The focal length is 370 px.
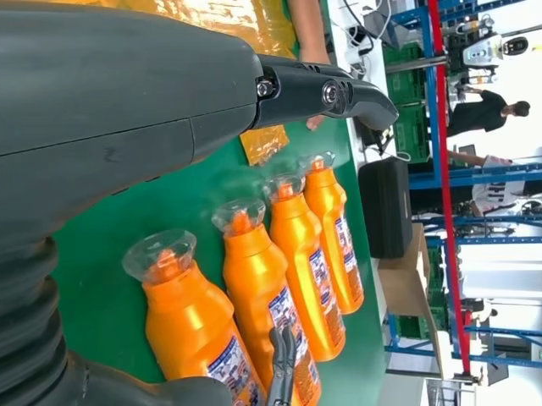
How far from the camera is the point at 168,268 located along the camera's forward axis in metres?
0.310

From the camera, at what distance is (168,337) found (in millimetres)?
315

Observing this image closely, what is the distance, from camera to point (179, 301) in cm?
31.5

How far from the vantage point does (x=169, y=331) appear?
0.315 meters

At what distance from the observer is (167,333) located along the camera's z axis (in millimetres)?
315

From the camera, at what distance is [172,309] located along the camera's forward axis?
1.030ft
